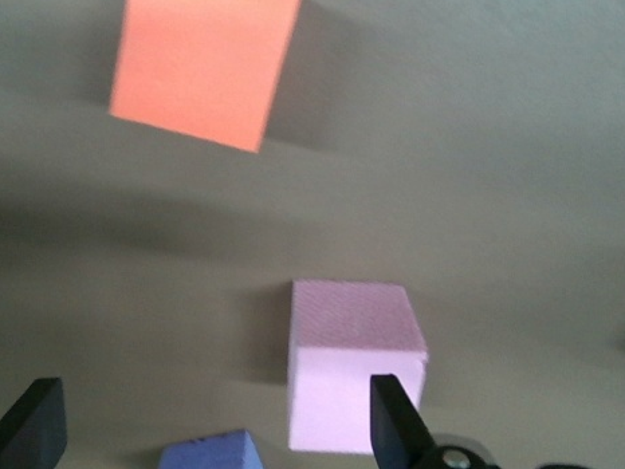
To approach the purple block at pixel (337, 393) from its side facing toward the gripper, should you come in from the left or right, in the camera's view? Left.
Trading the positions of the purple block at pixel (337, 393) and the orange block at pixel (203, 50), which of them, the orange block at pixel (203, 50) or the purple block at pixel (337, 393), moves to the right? The orange block.
